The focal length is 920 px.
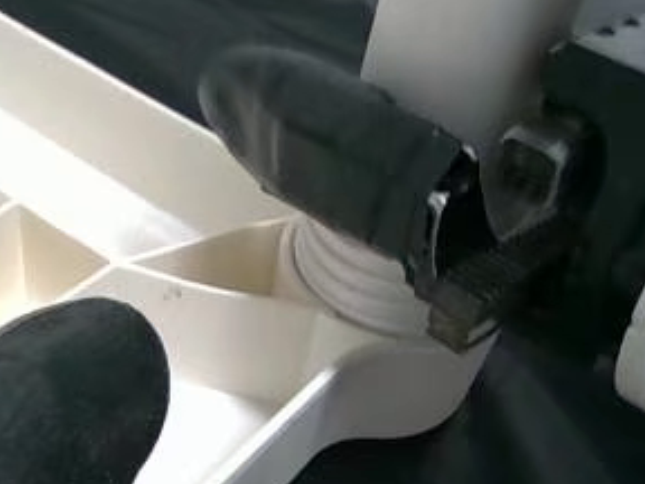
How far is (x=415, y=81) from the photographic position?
0.517ft

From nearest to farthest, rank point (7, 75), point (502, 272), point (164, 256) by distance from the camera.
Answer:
1. point (502, 272)
2. point (164, 256)
3. point (7, 75)

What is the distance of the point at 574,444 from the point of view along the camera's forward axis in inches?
8.59

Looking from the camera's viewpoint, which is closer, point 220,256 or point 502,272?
point 502,272

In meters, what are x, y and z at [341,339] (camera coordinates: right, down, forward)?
(0.004, 0.020, 0.180)

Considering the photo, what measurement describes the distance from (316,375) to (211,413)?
2.4cm

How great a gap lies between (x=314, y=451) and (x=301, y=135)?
0.230ft

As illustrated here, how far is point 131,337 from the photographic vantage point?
0.304 feet

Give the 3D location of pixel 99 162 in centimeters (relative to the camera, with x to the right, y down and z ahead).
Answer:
(-5.7, -2.0, 23.5)

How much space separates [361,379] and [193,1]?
0.661ft

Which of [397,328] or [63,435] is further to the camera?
[397,328]

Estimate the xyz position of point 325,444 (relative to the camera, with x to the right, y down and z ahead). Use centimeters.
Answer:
(0.1, 4.2, 18.8)

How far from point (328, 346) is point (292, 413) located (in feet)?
0.08

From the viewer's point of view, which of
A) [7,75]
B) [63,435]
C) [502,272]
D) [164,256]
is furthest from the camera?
[7,75]

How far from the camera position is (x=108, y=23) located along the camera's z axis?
31.2 centimetres

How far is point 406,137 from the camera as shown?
142mm

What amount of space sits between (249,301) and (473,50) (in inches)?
2.60

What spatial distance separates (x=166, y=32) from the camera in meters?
0.32

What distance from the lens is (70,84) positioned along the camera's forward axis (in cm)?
23.1

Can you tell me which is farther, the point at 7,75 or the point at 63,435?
the point at 7,75

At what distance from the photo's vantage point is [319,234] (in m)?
0.18

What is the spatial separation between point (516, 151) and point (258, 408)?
8.0 centimetres

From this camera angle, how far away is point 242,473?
0.502 feet
